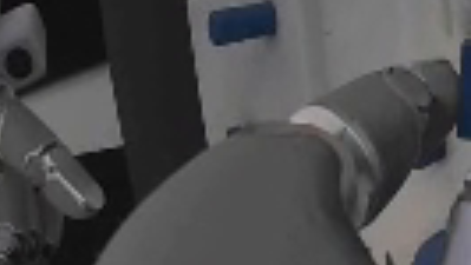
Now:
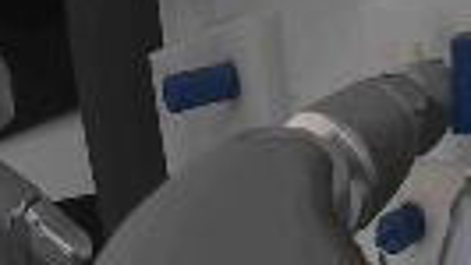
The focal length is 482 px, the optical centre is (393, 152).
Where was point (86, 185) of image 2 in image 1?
[112, 137]
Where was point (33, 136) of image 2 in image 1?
[62, 88]
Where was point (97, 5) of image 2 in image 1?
out of view
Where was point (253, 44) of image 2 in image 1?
out of view
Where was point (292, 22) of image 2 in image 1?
out of view
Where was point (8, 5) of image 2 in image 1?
out of view
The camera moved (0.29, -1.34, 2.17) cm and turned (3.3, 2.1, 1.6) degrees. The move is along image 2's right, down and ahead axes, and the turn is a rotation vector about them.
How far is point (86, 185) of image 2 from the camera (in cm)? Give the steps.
Match in image 1: (112, 137)
Lens distortion: too large to triangulate
Depth by eye ≈ 135.0 cm
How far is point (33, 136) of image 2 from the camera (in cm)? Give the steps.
Match in image 1: (62, 88)
Lens distortion: too large to triangulate
Depth by eye ≈ 120.9 cm
